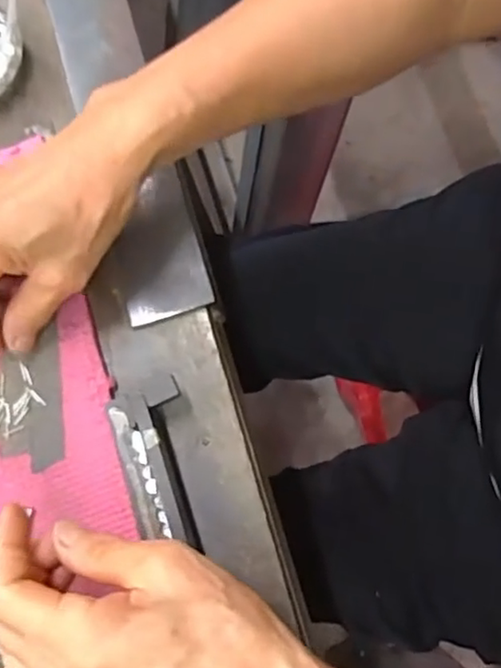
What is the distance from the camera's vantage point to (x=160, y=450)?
0.320 metres

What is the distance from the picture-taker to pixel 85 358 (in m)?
0.352

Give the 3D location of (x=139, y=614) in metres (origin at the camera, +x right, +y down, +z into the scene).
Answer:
(-0.042, 0.107, 0.239)

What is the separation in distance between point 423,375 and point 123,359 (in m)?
0.267

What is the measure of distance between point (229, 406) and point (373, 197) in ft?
2.687

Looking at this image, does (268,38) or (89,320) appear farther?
(89,320)

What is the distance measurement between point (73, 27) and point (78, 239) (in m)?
0.183

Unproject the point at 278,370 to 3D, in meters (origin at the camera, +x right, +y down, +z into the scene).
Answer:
(0.027, 0.033, 0.556)

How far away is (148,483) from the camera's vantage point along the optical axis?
31.2cm

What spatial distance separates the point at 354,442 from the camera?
3.305 feet

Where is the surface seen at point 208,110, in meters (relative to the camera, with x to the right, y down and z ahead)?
(-0.019, -0.108, 0.306)

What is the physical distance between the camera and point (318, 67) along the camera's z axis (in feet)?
1.043

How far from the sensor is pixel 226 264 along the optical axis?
1.594 ft

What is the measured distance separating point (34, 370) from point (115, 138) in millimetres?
135

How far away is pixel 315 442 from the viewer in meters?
0.996

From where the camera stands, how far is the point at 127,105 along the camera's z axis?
11.82 inches

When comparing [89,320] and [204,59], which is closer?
[204,59]

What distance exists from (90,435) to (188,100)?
0.180 meters

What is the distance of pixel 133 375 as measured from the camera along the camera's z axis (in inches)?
14.03

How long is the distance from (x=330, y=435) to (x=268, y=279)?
1.872 feet
